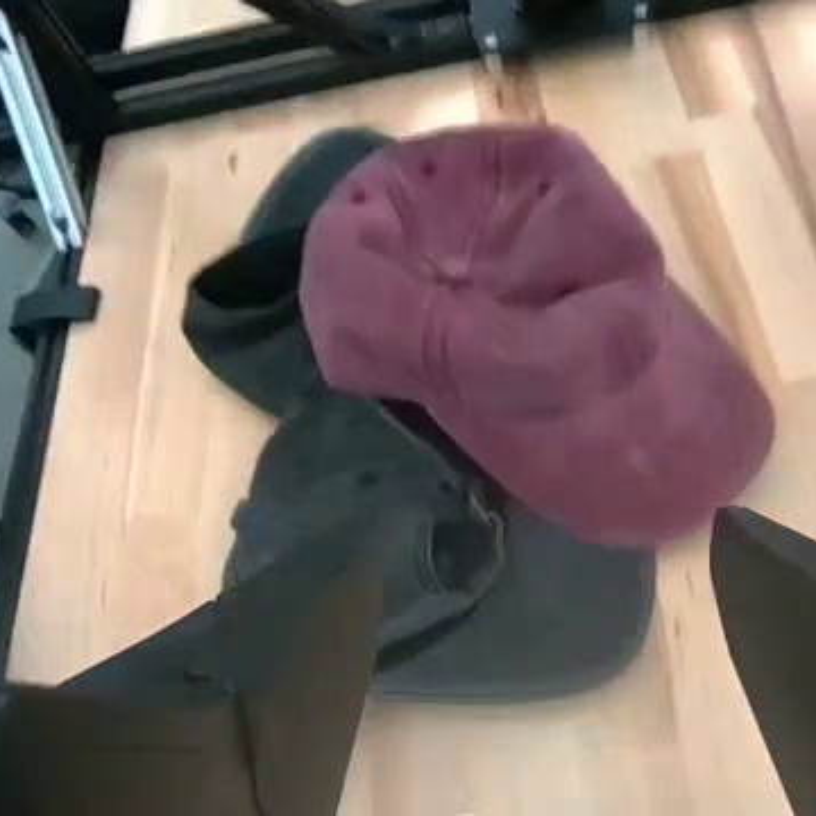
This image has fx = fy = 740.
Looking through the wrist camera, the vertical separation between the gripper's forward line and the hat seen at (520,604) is 147 mm down.
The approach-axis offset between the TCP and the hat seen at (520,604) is 193 mm.
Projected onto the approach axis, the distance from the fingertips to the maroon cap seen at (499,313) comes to 243 mm.
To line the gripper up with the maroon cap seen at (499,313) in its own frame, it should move 5 mm to the left and 22 mm down.
